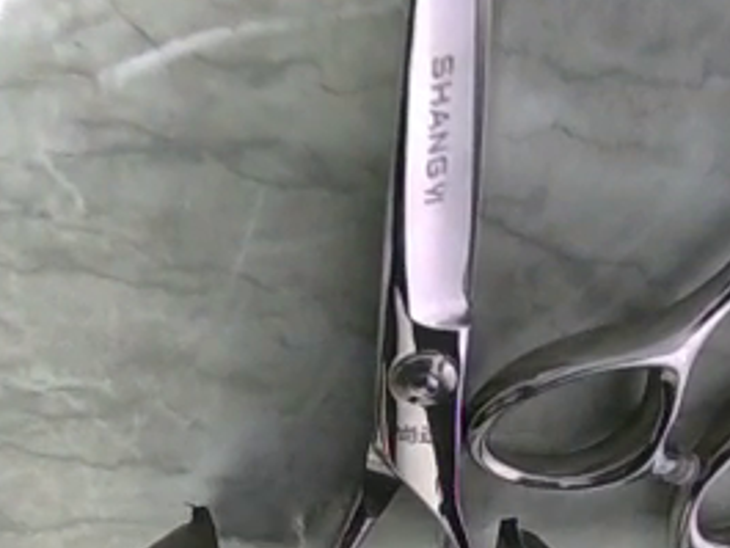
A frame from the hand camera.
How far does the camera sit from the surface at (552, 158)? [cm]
12.0 cm

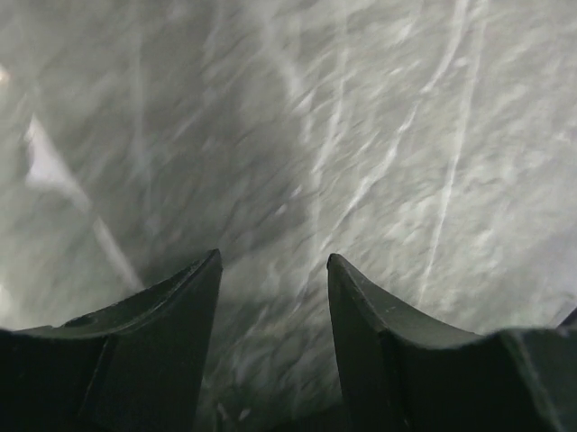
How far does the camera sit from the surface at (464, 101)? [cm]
20.6 cm

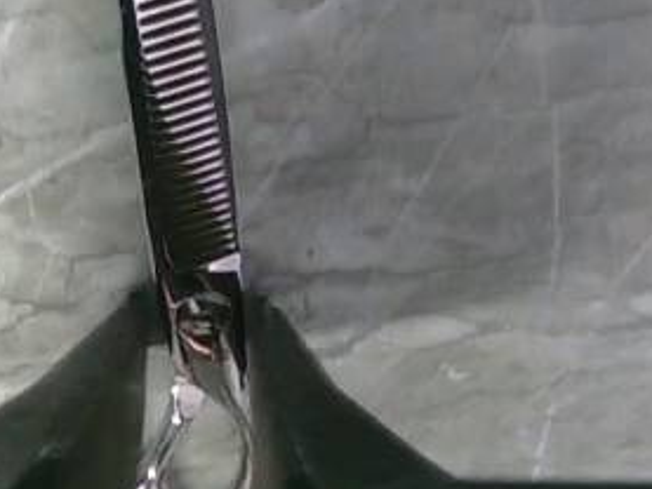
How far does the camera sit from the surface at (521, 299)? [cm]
15.7 cm

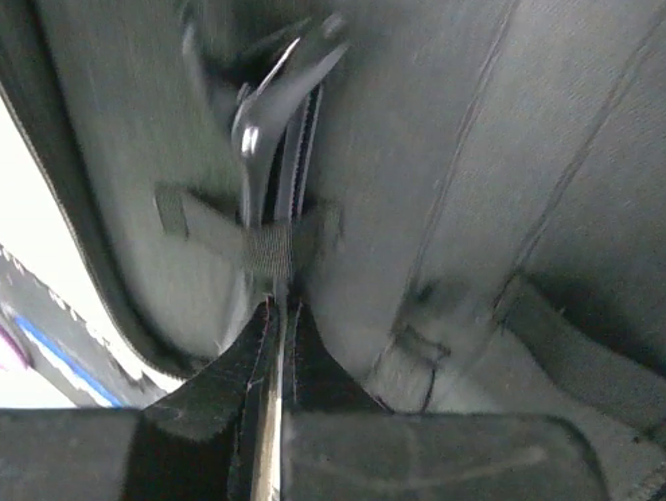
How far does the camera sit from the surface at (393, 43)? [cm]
10.6 cm

